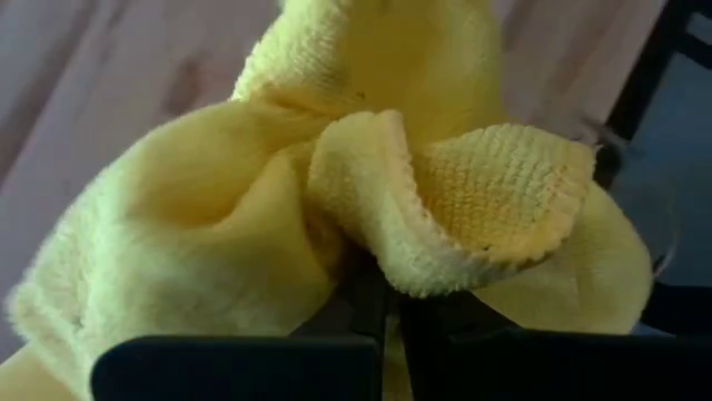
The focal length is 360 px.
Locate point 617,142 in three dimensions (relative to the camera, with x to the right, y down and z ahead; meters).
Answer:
(0.175, -0.042, 0.240)

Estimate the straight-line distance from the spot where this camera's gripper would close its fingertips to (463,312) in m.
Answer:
0.04

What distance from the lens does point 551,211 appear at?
7.6 centimetres

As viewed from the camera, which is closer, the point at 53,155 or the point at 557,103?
the point at 53,155

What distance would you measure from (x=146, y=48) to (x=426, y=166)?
20.7 cm

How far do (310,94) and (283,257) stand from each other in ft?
0.18

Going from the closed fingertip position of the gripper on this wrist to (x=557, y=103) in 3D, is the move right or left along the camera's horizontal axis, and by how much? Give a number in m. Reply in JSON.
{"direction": "right", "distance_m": 0.121}

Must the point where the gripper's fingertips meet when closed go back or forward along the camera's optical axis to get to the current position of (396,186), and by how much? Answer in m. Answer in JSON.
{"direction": "back", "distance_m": 0.033}

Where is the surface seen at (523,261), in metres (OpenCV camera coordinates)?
(0.033, 0.011, 0.072)

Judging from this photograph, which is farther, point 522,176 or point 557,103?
point 557,103

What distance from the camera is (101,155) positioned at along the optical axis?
0.691 ft

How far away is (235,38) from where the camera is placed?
0.22 m

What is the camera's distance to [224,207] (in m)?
0.09

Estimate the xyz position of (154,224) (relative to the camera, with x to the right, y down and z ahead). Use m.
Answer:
(-0.050, 0.005, 0.087)

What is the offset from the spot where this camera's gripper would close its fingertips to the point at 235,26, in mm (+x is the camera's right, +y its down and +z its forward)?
(-84, -126, 106)

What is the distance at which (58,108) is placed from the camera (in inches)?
8.17

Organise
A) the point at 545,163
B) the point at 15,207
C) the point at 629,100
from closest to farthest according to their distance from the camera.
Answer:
the point at 545,163 → the point at 15,207 → the point at 629,100

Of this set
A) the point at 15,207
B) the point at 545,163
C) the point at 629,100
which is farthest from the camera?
the point at 629,100

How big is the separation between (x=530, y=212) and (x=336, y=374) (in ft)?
0.19

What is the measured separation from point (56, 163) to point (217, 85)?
0.341ft

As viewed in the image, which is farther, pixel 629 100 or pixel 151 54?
pixel 629 100

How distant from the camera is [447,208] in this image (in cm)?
8.2

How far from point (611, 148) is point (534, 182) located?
0.21m

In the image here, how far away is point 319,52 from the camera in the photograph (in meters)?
0.11

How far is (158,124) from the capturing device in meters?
0.21

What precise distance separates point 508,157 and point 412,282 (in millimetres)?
35

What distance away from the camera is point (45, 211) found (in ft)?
0.68
